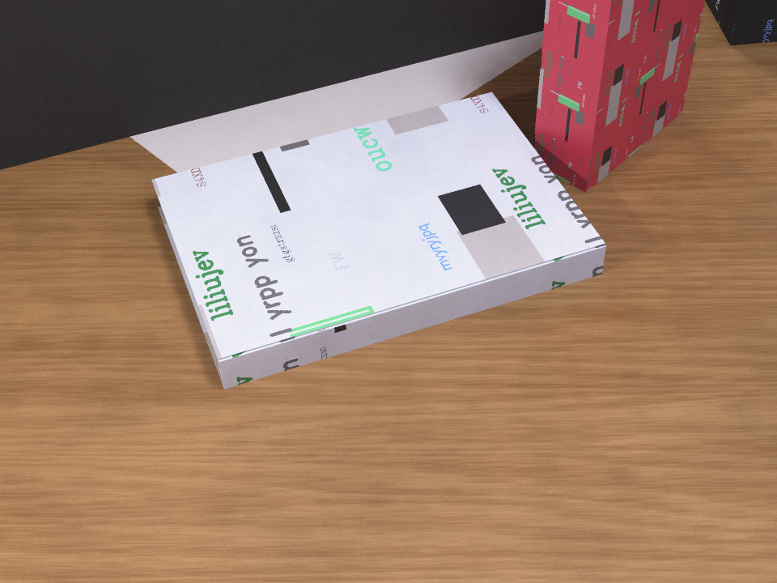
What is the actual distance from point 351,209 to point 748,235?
200 millimetres

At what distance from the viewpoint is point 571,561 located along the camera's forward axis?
1.488 ft

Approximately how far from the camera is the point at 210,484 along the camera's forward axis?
48.3 cm

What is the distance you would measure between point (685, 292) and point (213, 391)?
229 mm

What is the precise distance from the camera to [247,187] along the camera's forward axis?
583 mm

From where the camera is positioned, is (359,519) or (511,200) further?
(511,200)

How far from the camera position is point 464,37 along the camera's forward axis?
2.257ft

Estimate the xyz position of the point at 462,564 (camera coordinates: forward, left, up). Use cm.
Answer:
(45.4, -2.9, -10.8)

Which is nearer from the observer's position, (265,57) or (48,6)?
(48,6)

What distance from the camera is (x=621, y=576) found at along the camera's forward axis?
44.8 cm

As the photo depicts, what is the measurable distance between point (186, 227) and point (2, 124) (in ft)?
0.423

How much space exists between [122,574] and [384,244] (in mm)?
196

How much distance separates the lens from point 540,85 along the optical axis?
1.911ft

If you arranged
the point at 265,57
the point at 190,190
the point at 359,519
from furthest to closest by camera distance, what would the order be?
the point at 265,57 → the point at 190,190 → the point at 359,519

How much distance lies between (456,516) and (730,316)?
6.75 inches

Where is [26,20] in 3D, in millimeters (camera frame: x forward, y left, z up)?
(575, 181, 136)

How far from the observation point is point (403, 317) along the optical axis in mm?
530

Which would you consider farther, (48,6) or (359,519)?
(48,6)

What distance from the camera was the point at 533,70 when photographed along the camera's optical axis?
680 mm

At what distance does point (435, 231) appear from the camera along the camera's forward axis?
1.829 feet

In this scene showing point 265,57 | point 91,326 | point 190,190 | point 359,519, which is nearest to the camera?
point 359,519

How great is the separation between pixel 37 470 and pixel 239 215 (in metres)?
0.158

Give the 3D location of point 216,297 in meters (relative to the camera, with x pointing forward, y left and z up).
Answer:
(0.530, 0.079, -0.003)
